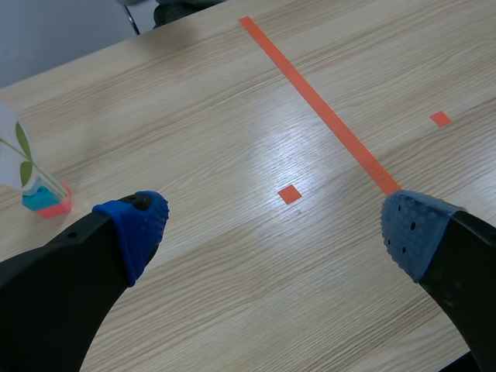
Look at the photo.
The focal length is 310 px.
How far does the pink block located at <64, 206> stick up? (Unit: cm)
1.7

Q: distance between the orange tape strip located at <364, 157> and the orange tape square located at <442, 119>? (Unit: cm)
11.5

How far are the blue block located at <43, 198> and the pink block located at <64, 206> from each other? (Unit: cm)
3.0

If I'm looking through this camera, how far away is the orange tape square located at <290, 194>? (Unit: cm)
34.7

